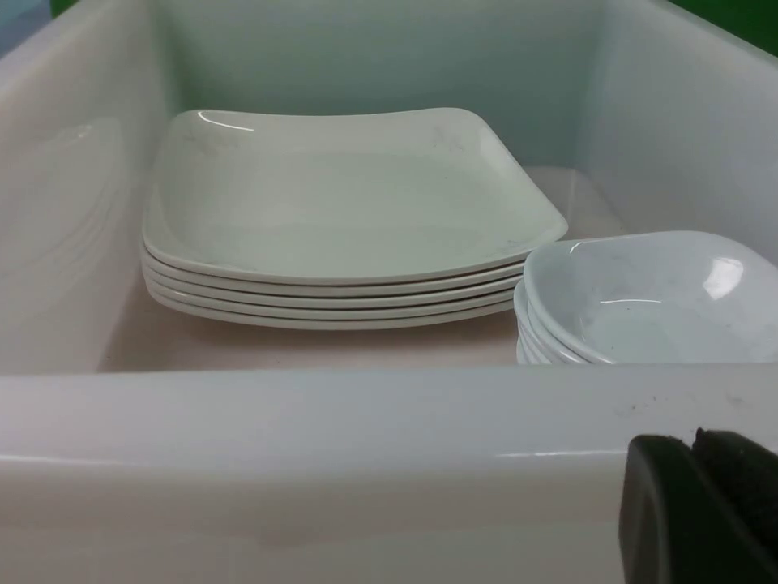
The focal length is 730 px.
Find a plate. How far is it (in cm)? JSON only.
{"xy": [382, 197], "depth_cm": 46.5}
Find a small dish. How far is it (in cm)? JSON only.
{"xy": [671, 297], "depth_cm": 34.2}
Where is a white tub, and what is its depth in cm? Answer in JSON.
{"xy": [412, 471], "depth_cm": 11.0}
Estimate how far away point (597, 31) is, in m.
0.539
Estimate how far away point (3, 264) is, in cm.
26.7
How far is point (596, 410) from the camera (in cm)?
12.7
